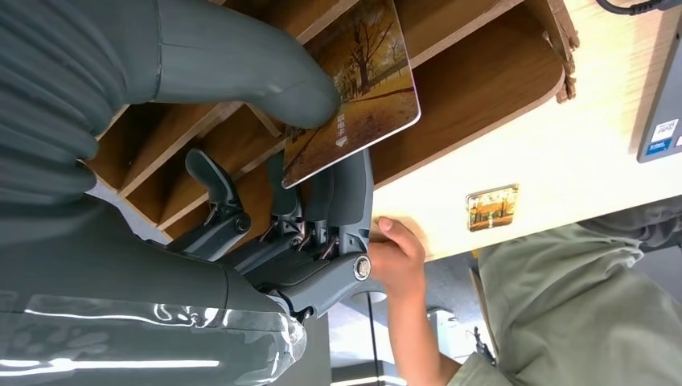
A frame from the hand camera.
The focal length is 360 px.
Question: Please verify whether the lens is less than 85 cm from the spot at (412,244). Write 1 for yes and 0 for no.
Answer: 1

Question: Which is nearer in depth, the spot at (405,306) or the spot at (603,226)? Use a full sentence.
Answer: Comparing the spot at (405,306) and the spot at (603,226), the smaller distance from the camera belongs to the spot at (405,306).

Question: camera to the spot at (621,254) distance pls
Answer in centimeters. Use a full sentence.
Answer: The camera is separated from the spot at (621,254) by 58 cm.

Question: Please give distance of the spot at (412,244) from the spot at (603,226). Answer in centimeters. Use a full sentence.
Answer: The estimated distance from the spot at (603,226) to the spot at (412,244) is 36 cm.

